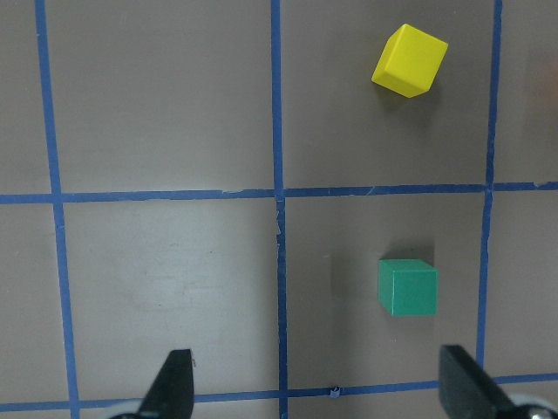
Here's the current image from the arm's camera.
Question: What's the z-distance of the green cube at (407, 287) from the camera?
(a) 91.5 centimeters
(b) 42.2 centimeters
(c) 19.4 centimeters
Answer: (b)

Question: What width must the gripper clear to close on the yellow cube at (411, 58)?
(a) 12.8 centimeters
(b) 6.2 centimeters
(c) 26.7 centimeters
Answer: (b)

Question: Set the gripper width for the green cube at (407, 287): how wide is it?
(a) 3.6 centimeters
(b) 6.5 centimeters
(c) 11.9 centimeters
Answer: (b)

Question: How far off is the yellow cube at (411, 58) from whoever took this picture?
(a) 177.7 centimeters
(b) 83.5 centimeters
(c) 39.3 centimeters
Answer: (c)

